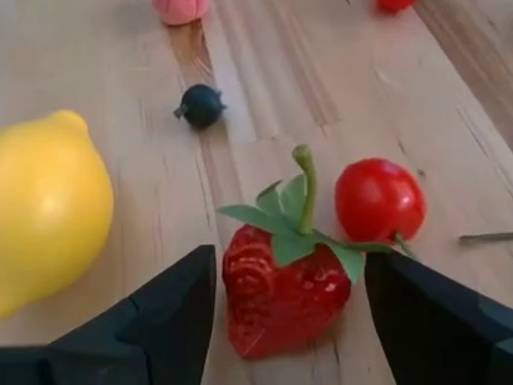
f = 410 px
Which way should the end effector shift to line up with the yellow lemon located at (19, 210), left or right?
Left.
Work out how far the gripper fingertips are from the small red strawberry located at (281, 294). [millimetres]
~14 millimetres.
